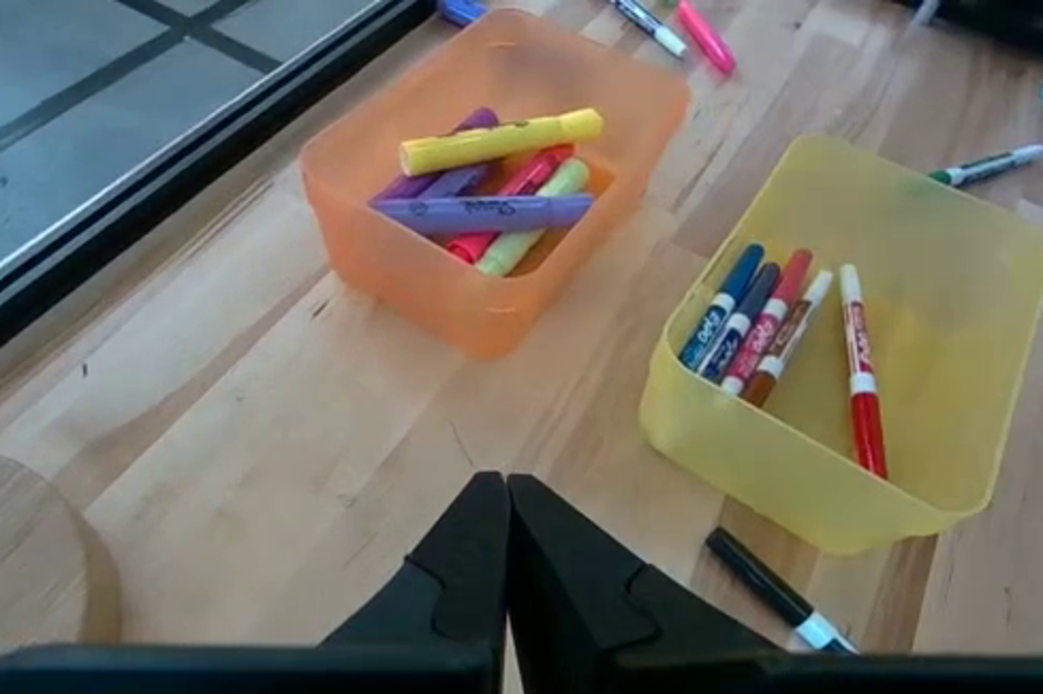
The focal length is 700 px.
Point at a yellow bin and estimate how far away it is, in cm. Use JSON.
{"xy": [952, 259], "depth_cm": 35.0}
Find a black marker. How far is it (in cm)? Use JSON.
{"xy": [761, 579], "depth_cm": 27.9}
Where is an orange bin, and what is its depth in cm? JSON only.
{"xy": [520, 67], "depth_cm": 41.4}
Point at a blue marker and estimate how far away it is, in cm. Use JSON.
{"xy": [738, 278], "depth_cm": 36.5}
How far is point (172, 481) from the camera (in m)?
0.296
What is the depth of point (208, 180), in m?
0.395
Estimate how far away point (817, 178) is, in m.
0.360
